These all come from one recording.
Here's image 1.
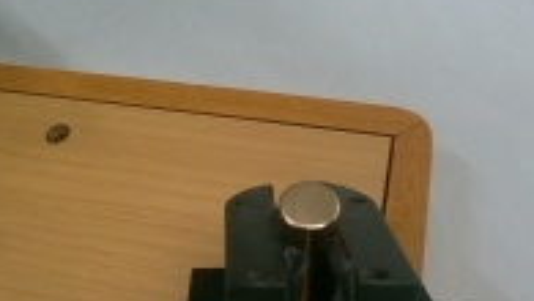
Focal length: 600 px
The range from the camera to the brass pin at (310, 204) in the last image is 86 millimeters.
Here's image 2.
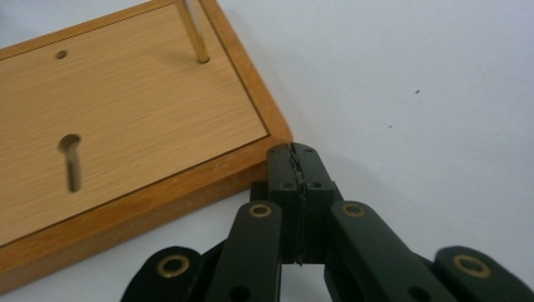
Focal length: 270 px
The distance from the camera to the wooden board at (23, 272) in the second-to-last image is 118 millimeters.
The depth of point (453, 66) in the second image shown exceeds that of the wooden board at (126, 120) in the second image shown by 27 millimeters.
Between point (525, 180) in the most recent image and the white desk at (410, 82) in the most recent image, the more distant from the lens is the white desk at (410, 82) in the most recent image.
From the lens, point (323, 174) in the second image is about 82 millimeters away.
